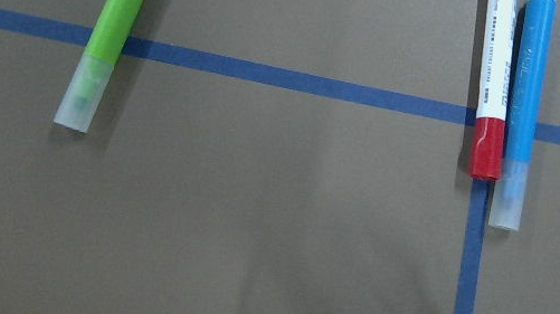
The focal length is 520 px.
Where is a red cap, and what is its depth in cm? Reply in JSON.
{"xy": [487, 148], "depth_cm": 26.8}
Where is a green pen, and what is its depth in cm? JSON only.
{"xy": [79, 103], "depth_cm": 24.8}
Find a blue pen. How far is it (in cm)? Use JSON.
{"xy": [506, 203], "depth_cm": 26.6}
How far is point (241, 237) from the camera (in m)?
0.26
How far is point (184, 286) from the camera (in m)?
0.25
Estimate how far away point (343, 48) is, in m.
0.28
